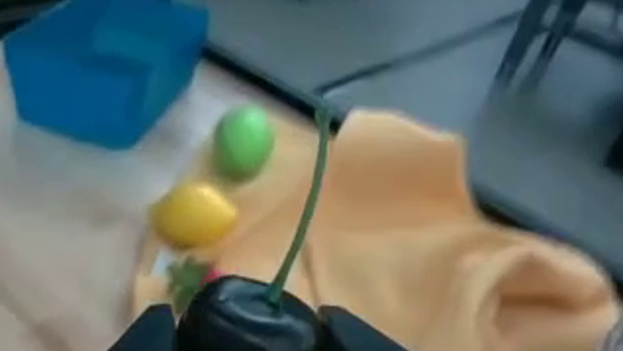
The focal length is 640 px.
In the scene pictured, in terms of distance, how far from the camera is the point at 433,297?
0.428 metres

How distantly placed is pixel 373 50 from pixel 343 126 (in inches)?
110.07

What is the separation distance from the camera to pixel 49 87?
48.7 centimetres

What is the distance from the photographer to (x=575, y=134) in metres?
2.936

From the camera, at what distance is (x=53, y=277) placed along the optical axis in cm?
37.8

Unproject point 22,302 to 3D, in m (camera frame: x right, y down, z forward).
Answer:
(-0.172, 0.076, 0.353)

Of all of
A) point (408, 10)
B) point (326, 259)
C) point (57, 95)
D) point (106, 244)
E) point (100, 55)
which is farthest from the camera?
point (408, 10)

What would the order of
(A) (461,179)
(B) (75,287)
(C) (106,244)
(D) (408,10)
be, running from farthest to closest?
(D) (408,10) → (A) (461,179) → (C) (106,244) → (B) (75,287)

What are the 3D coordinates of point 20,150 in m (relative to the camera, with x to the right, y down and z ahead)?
(-0.231, -0.021, 0.478)

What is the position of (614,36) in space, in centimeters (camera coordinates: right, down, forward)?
(142.9, -65.9, 341.4)

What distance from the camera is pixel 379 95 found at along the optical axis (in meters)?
2.819

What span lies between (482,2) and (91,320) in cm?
421.9

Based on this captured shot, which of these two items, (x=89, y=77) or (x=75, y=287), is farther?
(x=89, y=77)

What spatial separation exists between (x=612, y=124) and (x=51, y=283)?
3.132m

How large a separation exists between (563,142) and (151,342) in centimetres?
296.1

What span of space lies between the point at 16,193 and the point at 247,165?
175 millimetres

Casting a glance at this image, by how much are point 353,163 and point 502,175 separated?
6.874ft

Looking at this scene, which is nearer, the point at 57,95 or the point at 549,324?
the point at 549,324

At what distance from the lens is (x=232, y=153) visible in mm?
494

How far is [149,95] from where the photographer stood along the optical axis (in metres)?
0.503

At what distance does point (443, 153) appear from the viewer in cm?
51.2

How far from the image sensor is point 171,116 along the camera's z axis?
578mm
